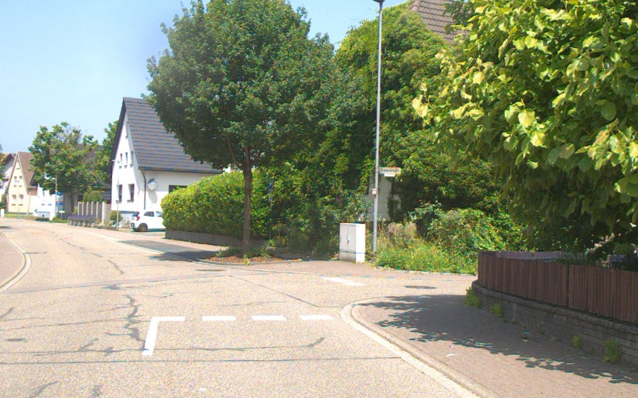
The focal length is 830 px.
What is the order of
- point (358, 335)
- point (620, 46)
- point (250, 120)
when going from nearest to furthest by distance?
point (620, 46)
point (358, 335)
point (250, 120)

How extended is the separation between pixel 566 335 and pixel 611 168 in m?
2.43

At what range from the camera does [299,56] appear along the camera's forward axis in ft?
80.8

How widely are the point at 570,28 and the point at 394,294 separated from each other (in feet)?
28.2

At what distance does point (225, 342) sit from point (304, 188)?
2257 centimetres

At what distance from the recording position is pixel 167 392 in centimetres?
722

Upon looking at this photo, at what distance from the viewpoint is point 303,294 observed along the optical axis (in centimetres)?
1612

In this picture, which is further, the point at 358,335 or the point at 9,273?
the point at 9,273

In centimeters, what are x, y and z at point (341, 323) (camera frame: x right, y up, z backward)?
(33, -171, -1185)

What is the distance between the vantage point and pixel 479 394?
7.16 meters

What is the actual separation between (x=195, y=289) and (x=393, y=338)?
746 cm

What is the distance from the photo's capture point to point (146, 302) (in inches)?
566

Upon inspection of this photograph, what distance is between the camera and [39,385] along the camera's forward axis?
745 centimetres

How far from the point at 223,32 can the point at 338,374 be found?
671 inches

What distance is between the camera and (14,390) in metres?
7.32

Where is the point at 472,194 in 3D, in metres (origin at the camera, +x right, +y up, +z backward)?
(4.61, 0.11, -24.97)

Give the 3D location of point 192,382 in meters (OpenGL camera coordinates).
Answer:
(-1.17, -1.61, -7.61)

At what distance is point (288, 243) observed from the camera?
32.3 metres

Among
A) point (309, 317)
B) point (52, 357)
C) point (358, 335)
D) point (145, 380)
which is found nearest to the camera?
point (145, 380)

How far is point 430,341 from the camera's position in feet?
32.6

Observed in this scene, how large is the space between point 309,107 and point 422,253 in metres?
5.18

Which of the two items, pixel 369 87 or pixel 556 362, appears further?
pixel 369 87

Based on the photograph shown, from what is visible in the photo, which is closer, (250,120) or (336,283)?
(336,283)
